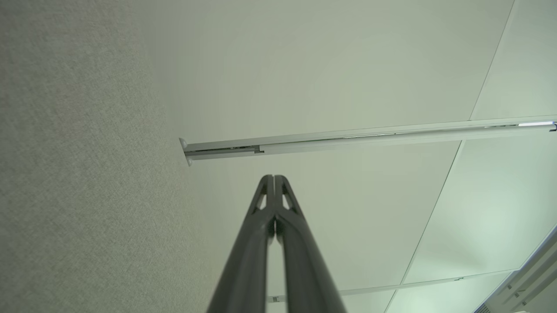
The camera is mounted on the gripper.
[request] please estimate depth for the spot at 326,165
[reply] 32.1in.
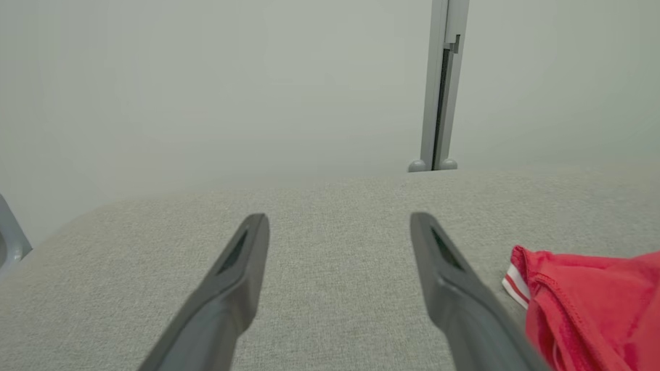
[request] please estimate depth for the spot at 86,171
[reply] 31.3in.
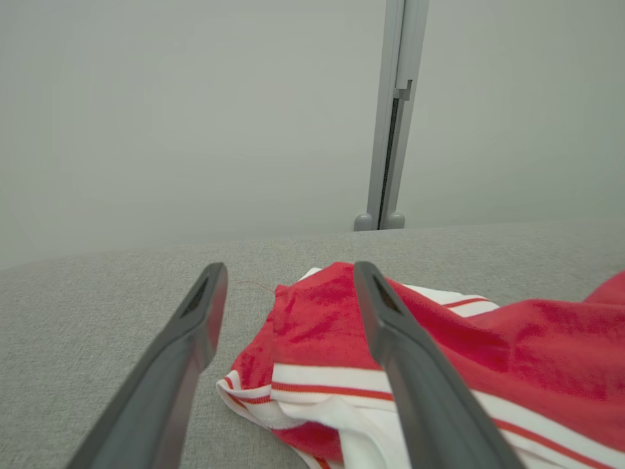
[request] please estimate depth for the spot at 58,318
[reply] 9.7in.
